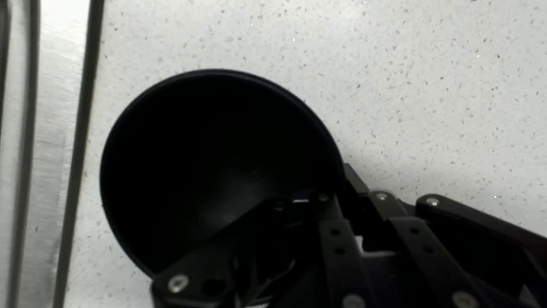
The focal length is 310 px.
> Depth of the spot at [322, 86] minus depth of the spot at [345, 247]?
About 122 mm further away.
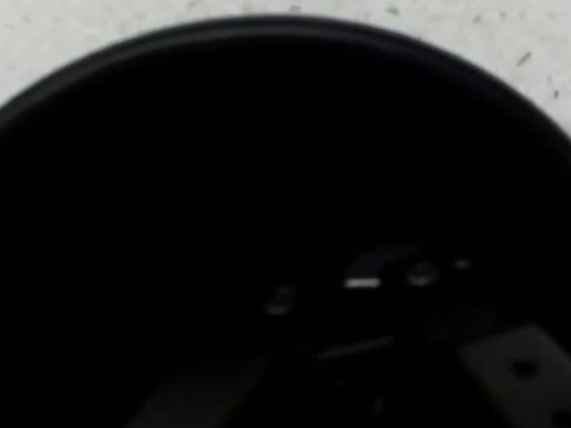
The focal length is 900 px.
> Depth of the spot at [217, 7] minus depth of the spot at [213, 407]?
About 89 mm further away.
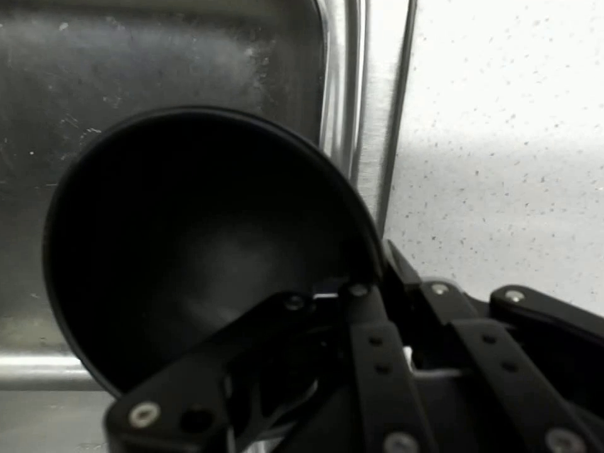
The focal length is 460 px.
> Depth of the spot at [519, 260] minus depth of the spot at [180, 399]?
About 260 mm further away.
